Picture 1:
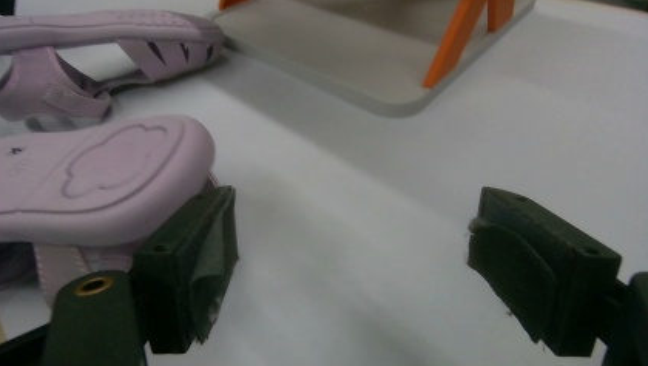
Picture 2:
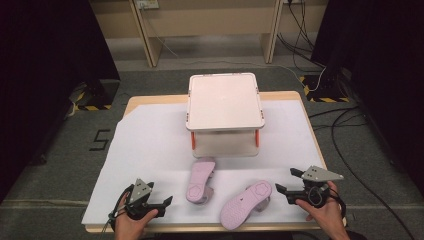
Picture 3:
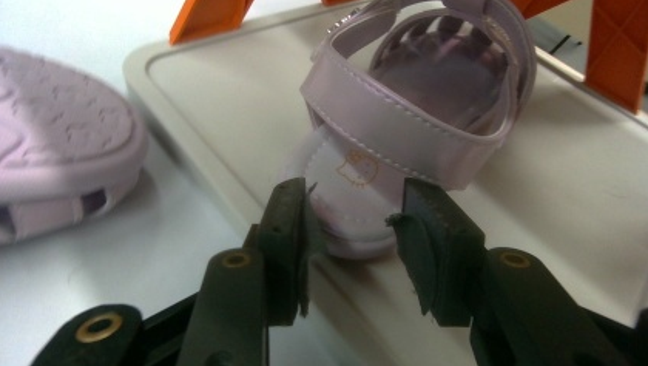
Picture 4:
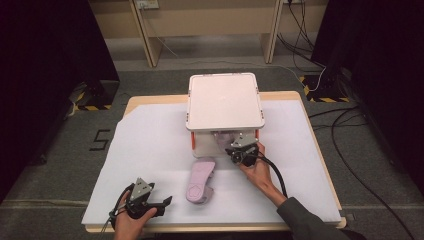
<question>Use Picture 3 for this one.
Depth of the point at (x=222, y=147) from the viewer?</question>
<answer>14.1 cm</answer>
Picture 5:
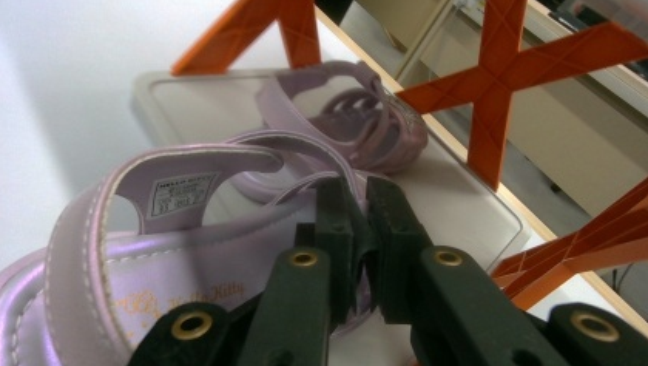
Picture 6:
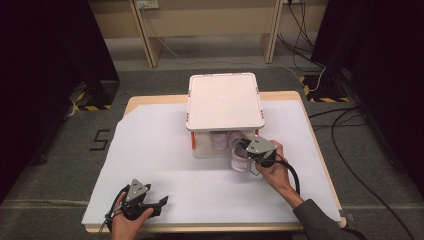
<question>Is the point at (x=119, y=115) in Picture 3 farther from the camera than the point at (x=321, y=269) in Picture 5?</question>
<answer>yes</answer>
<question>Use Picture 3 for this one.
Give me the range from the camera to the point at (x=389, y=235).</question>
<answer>10.3 cm</answer>
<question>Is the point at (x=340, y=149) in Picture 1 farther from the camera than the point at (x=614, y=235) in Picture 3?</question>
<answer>yes</answer>
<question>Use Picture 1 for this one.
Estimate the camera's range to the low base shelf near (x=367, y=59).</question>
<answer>27.2 cm</answer>
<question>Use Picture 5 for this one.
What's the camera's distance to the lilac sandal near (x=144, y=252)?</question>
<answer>13.9 cm</answer>
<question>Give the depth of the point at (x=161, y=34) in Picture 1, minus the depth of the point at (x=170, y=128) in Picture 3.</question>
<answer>10.0 cm</answer>
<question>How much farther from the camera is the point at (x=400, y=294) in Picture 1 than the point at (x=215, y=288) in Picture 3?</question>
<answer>9.3 cm</answer>
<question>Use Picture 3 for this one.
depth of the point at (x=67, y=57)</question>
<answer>16.6 cm</answer>
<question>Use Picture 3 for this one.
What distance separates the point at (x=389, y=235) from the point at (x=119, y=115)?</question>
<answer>9.8 cm</answer>
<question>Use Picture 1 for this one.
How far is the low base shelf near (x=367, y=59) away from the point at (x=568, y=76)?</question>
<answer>15.6 cm</answer>
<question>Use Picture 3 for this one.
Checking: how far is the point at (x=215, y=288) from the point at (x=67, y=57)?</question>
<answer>17.2 cm</answer>
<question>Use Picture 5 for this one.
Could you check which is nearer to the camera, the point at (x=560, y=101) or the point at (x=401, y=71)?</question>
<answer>the point at (x=560, y=101)</answer>
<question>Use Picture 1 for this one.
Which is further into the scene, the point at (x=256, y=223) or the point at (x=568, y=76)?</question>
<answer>the point at (x=568, y=76)</answer>
